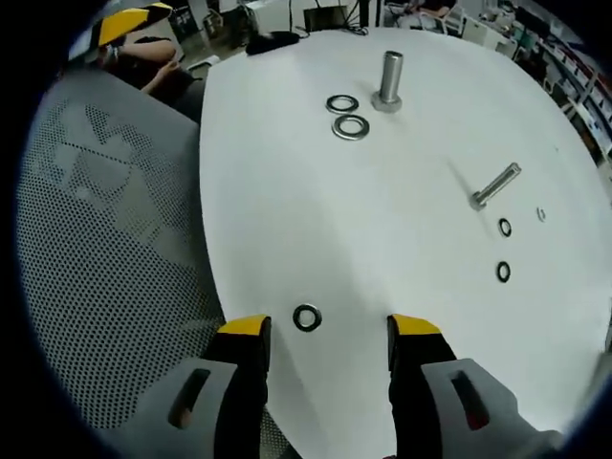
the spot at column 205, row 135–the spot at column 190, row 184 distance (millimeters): 66
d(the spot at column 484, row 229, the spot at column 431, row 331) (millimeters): 117
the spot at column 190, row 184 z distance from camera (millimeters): 190
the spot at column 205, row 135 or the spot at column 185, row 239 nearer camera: spot at column 185, row 239
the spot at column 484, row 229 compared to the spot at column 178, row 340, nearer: spot at column 178, row 340
